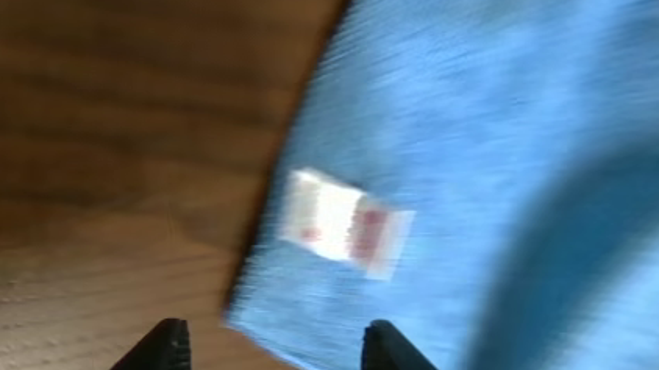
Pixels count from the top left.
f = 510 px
Question: By how much should the gripper move forward to bring its tips level with the white tag near (338, 224)?
Answer: 2.4 inches.

Question: In the gripper frame, how far must I translate up or down so I'm aligned with the cloth near (536, 102)?
Answer: Up 0.6 inches.

Question: Advance the TCP 9 inches along its approach direction: would it remain short of the cloth near (536, 102)?
Answer: Nope.

Question: Within 0.4 inches, is the end effector aimed at the white tag near (338, 224)?
Answer: Nope.

Question: In which lateral direction, left or right, does the cloth near (536, 102) sit relative to the gripper?
Answer: Right.

